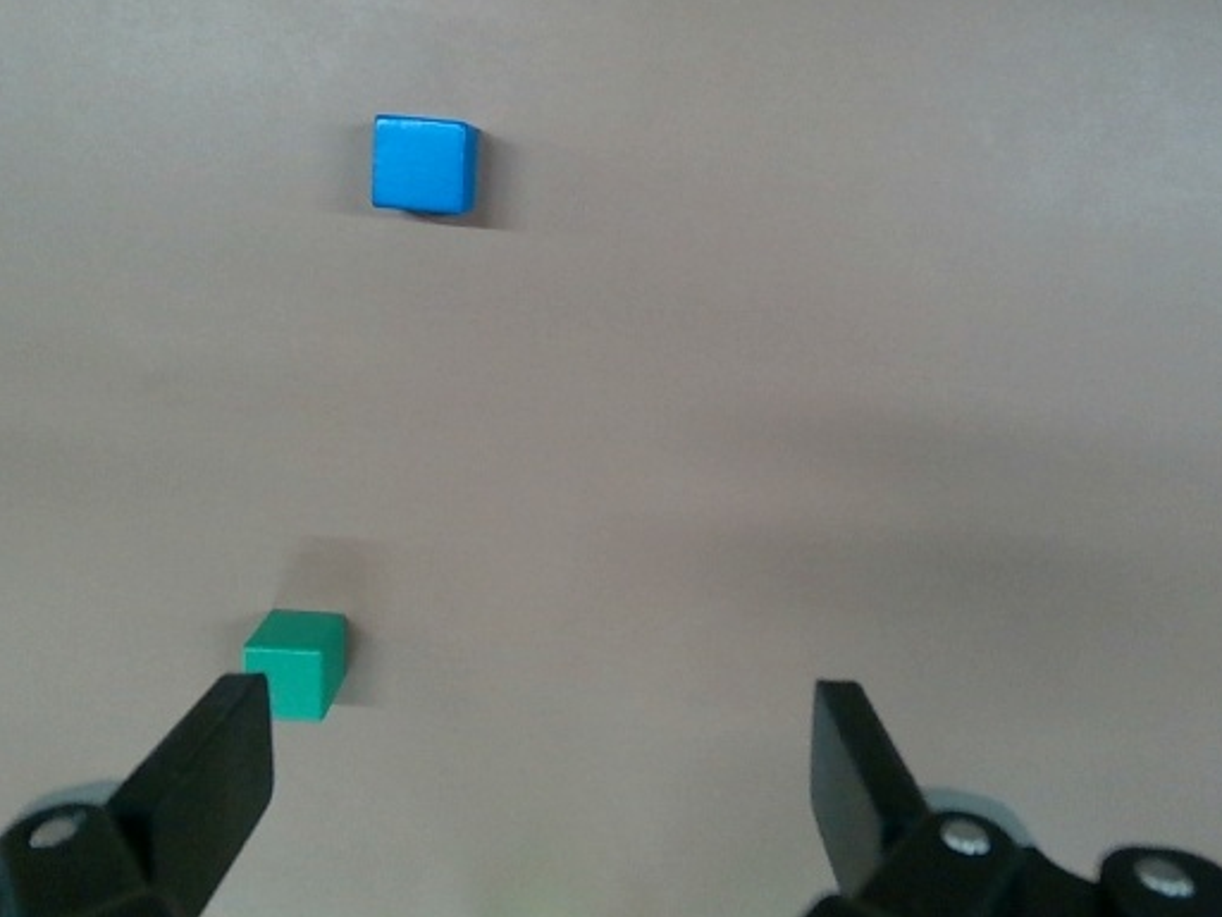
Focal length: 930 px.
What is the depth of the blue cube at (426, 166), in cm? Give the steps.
Physical size ≈ 5.8 cm
Edge pixels: (371, 163), (478, 169)
Apparent size = √((478 - 371)² + (169 - 163)²) = 107 px
Distance from the camera = focal length × physical size / apparent size = 930 × 5.8 / 107 = 50.4 cm
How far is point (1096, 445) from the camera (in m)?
0.59
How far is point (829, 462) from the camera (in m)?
0.59
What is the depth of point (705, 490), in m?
0.59
